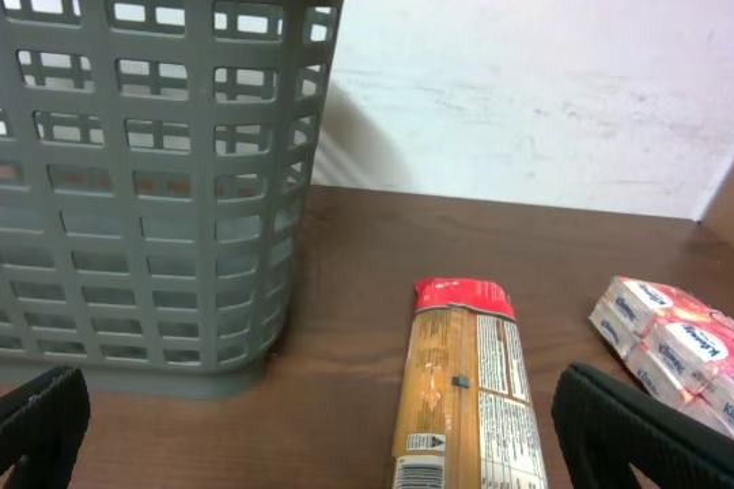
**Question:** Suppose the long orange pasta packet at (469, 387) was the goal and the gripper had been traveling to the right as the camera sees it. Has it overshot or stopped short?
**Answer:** stopped short

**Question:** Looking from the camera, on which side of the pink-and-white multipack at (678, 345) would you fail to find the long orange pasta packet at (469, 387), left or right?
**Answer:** right

